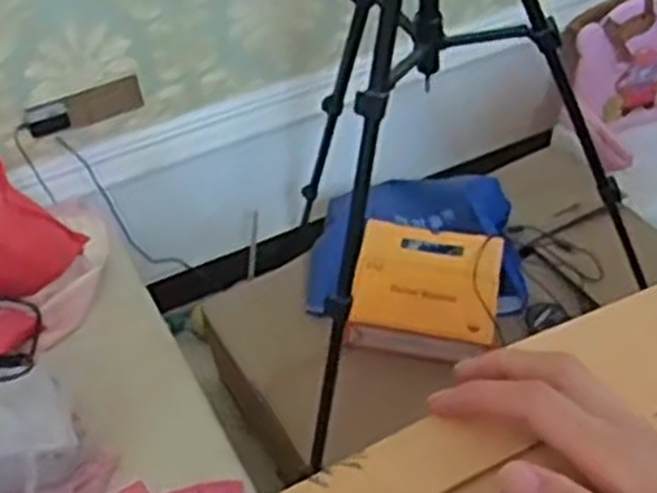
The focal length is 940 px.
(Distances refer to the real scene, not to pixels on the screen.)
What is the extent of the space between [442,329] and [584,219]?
359 mm

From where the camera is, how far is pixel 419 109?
207.7 cm

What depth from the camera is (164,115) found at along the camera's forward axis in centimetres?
169.3

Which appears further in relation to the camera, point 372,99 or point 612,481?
point 372,99

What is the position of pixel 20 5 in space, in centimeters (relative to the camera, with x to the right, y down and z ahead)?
(-47.7, -37.3, 147.3)

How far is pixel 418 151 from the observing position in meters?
2.130

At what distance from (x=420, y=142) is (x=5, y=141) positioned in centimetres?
90.9

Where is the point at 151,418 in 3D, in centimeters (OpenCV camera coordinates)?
(-24.0, 23.4, 128.7)

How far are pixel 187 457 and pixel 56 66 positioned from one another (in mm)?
693

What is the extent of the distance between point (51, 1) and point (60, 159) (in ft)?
0.938

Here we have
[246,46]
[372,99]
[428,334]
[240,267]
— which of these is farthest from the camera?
[240,267]

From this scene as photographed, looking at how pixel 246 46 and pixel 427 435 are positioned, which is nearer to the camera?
pixel 427 435

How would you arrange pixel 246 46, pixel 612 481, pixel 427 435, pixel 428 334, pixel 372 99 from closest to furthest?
1. pixel 612 481
2. pixel 427 435
3. pixel 372 99
4. pixel 428 334
5. pixel 246 46

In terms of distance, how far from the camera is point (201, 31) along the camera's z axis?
164.2 cm

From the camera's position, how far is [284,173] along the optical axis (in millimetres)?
1843

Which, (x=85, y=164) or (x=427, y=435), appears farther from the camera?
(x=85, y=164)

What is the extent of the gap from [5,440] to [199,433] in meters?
0.272

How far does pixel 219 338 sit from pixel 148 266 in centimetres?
25.3

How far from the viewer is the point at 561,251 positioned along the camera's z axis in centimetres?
165.8

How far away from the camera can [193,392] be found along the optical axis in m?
1.331

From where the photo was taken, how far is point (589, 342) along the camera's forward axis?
29.71 inches

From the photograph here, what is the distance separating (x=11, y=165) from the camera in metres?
1.610

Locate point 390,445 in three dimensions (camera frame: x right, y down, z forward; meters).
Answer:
(0.024, 0.075, 0.355)
